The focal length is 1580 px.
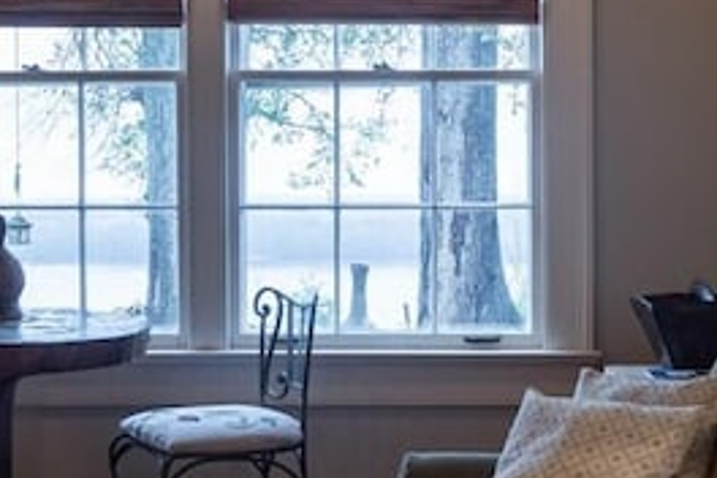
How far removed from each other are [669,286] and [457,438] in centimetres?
77

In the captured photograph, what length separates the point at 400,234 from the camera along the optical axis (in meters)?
4.73

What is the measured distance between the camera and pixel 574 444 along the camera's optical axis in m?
3.04

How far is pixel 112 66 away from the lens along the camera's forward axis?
4.79 m

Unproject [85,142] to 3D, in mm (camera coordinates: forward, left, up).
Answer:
(4802, 799, 284)

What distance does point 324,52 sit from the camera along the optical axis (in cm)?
473

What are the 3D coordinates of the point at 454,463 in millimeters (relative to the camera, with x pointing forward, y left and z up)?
(3426, -209, -488)

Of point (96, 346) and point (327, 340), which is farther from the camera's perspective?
point (327, 340)

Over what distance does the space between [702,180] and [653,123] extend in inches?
8.8

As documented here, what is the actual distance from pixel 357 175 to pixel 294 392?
0.67 metres

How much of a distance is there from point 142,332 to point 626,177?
153cm

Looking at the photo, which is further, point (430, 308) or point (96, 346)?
point (430, 308)

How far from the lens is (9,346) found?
3638mm

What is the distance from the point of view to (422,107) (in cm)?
472

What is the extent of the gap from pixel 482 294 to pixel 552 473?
1744 millimetres

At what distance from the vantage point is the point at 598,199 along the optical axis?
463cm

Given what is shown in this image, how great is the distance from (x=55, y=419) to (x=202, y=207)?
2.49 feet

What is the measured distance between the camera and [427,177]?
4717 mm

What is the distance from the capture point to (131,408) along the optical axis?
4.73 m

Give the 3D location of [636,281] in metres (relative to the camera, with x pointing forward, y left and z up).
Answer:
(4.63, -0.82, -0.12)
